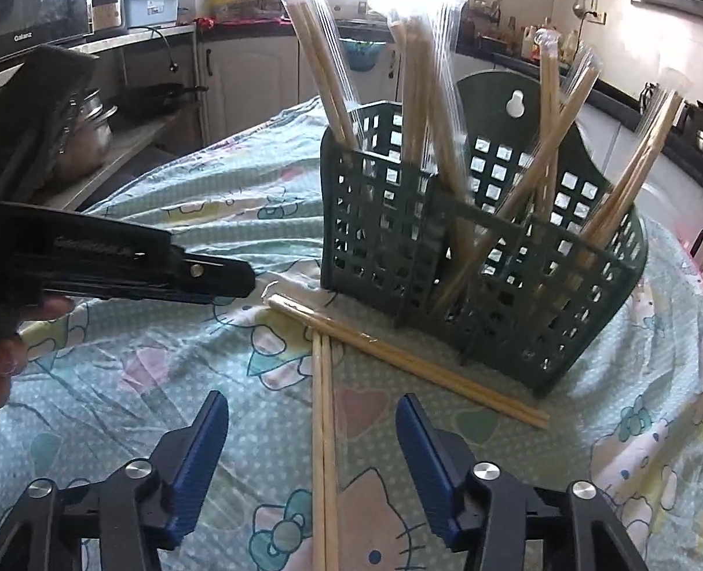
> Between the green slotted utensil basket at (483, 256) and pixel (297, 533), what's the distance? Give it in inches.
As the crow flies, the green slotted utensil basket at (483, 256) to pixel (297, 533) is 6.4 in.
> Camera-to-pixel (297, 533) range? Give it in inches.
Pixel (297, 533) appears at a camera distance of 5.2 in.
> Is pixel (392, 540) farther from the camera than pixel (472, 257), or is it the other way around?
Measured from the camera, the farther of pixel (392, 540) and pixel (472, 257) is pixel (472, 257).
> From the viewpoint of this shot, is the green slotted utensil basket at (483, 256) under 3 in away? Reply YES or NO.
NO
